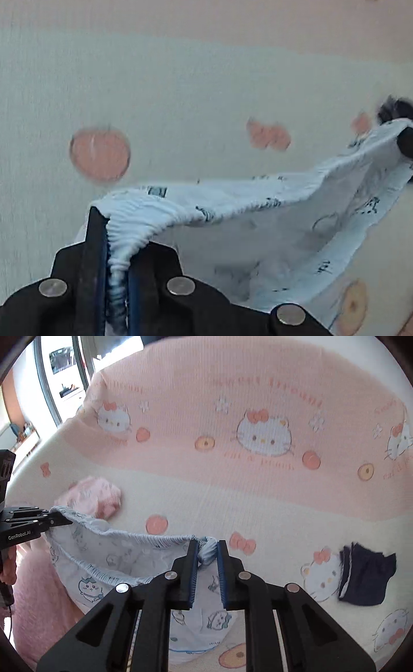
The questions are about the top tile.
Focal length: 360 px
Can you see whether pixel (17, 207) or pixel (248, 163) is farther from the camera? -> pixel (248, 163)
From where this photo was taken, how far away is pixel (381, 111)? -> 0.518 m
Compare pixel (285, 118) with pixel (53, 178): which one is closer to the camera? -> pixel (53, 178)
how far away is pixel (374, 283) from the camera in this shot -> 0.376 m
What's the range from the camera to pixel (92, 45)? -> 0.350 m
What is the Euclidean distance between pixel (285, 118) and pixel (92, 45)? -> 0.241 m
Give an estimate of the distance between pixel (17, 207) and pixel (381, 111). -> 0.523 m
